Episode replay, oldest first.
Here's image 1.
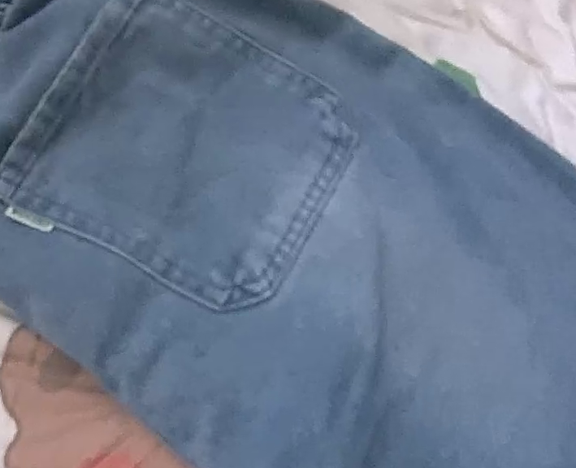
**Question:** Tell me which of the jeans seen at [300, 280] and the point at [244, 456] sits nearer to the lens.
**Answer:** The point at [244, 456] is the nearer one.

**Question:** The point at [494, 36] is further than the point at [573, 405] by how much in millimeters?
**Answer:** The point at [494, 36] sits 99 mm further back.

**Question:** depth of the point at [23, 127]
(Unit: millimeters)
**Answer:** I'd estimate 283 mm.

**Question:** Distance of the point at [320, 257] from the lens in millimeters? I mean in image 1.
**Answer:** 298 mm, roughly.

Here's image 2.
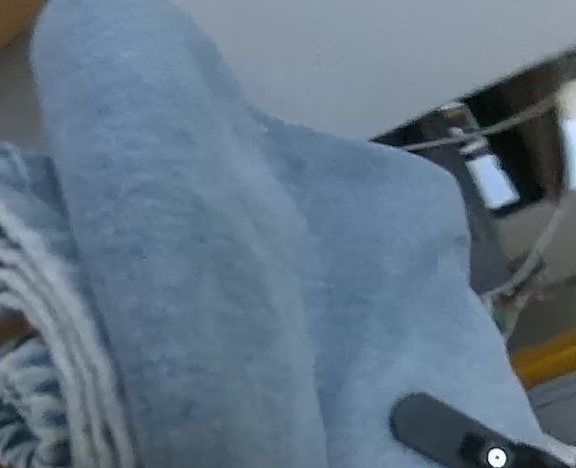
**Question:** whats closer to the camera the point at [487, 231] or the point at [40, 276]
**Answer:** The point at [40, 276] is the nearer one.

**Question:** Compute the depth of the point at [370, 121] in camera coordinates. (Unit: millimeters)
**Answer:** The camera is 320 mm from the point at [370, 121].

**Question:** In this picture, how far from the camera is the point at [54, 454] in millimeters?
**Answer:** It's roughly 103 mm from the lens.

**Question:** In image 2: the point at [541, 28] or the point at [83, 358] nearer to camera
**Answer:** The nearer one is the point at [83, 358].

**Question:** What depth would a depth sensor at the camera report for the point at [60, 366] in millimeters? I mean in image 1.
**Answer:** It's about 277 mm away.

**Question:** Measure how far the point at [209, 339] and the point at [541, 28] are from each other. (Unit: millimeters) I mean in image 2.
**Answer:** Approximately 256 mm.

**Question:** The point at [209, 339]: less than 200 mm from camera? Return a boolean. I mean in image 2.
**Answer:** true

